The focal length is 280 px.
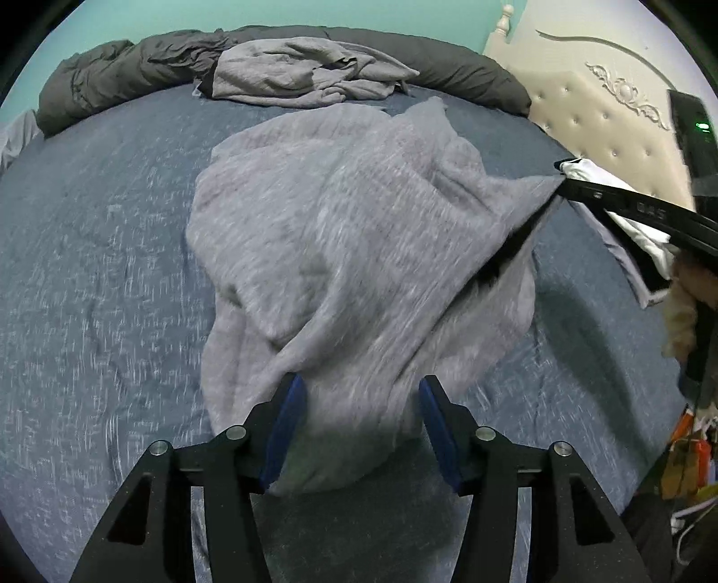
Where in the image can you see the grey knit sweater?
(354,250)

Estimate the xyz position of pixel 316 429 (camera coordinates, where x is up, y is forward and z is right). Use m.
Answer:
(-0.055, 0.114, -0.020)

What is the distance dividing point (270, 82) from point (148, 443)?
1.847 ft

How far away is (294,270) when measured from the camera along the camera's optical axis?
13.0 cm

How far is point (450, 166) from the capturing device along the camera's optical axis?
0.196 meters

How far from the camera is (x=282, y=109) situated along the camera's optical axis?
40.0 cm

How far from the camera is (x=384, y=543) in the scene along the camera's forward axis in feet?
0.392

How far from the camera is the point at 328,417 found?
11.7 cm

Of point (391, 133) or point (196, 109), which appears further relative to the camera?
point (196, 109)

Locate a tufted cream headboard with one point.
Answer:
[601, 117]

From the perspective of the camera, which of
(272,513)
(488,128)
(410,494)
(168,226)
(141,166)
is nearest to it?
(272,513)

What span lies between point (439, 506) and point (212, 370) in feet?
0.537

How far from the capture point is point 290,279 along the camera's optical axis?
12.9 centimetres

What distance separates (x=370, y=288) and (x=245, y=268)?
66mm

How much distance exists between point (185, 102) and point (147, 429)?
613 mm

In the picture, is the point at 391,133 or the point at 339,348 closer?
the point at 339,348

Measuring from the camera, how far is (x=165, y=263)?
0.190 m

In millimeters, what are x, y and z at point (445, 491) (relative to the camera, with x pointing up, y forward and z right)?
(-120, 144, 56)

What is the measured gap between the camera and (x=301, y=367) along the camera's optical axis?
0.374 ft

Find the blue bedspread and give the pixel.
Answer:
(98,287)
